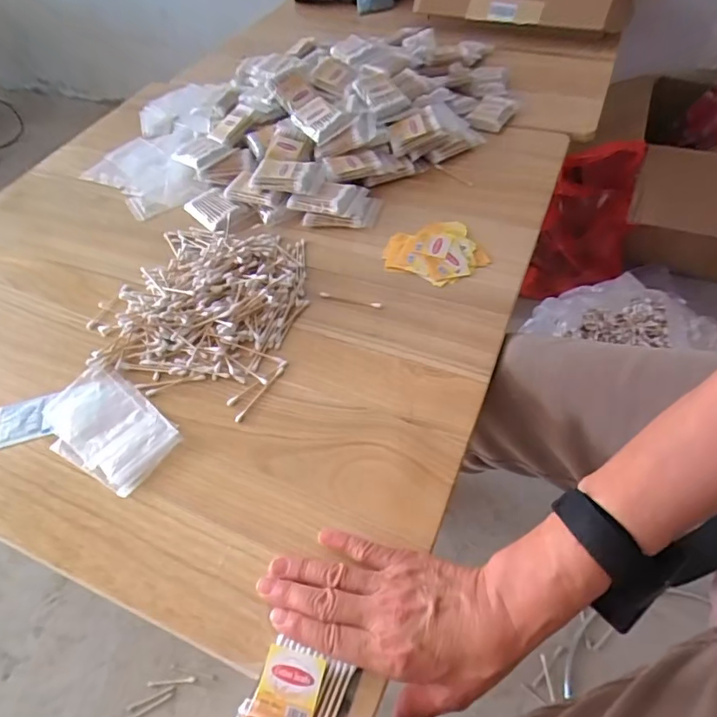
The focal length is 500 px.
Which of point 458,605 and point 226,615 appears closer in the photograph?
point 458,605

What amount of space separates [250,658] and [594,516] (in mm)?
248

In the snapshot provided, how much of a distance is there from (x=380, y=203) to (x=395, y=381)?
28.4cm

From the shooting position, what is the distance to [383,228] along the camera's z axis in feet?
2.06

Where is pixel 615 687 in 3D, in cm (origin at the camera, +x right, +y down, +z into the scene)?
(18.5, 23.7, 36.2)

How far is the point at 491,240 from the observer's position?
0.61m

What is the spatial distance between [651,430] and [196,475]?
352 mm

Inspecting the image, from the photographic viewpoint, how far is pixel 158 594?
37.8 centimetres

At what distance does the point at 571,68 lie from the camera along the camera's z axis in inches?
33.78

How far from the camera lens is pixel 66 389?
50.2cm

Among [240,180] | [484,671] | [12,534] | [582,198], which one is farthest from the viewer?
[582,198]

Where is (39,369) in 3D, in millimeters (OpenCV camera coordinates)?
(-338, 11, 533)

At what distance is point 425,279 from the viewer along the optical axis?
0.57 metres

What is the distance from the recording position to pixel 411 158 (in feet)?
2.30

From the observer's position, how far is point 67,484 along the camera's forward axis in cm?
44.2

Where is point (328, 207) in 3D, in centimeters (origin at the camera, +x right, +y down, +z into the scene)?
(-3.7, -18.7, 62.0)

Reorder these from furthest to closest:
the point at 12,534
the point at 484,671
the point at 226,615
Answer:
1. the point at 12,534
2. the point at 226,615
3. the point at 484,671

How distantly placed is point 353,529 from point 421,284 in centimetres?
28.7

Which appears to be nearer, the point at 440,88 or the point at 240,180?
the point at 240,180

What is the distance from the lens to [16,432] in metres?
0.48

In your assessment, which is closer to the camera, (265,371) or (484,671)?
(484,671)

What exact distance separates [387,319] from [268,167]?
0.28m

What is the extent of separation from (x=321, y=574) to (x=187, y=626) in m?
0.10
